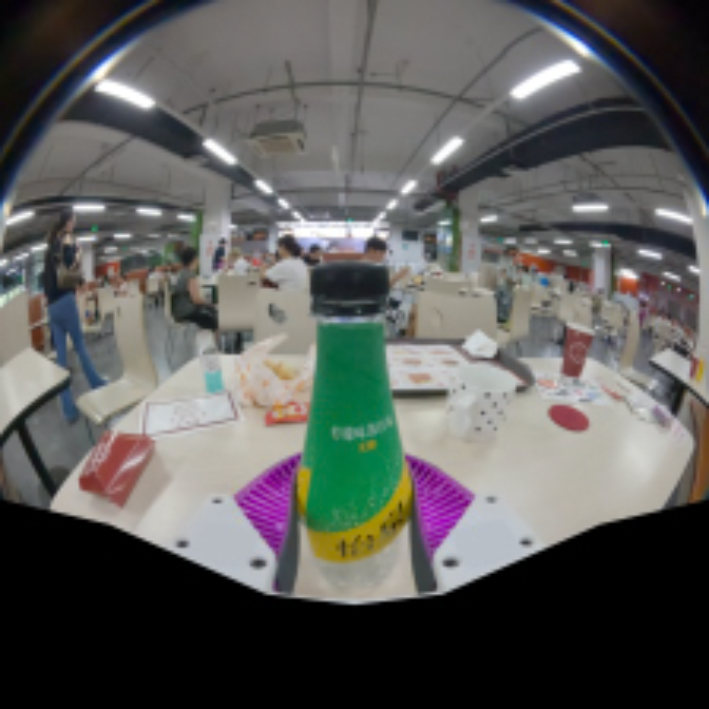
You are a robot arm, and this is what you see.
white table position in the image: (555, 470)
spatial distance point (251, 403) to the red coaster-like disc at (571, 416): 54 centimetres
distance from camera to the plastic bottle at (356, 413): 9 centimetres
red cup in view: 1
